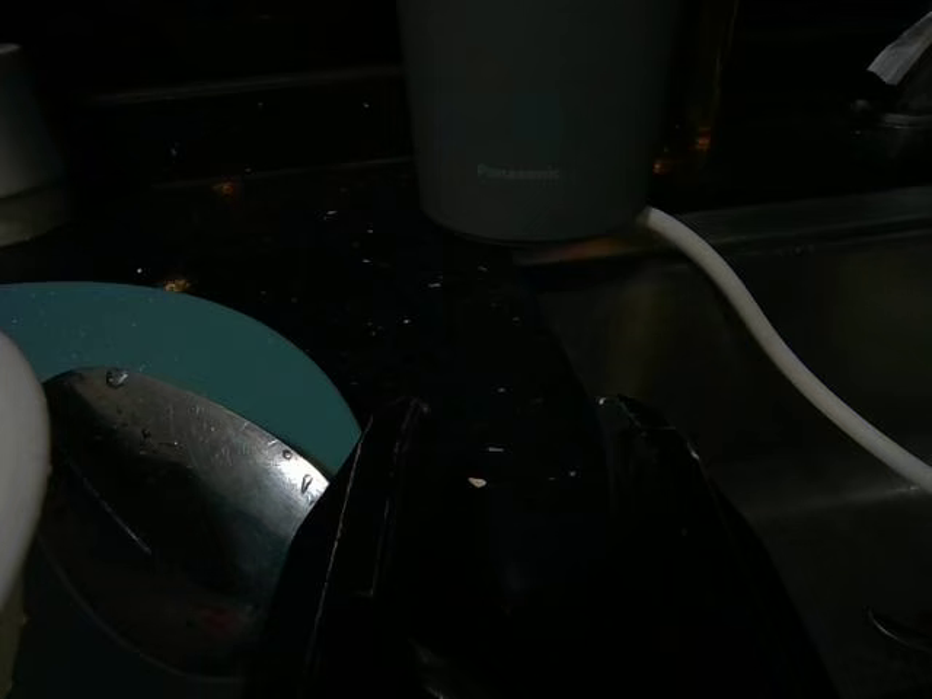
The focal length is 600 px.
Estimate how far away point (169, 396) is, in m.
0.115
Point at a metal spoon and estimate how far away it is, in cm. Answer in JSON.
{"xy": [176, 506], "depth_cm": 10.5}
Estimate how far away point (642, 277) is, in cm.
30.5
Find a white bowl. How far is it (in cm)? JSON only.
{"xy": [24, 418], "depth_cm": 10.0}
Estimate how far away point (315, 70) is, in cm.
34.1
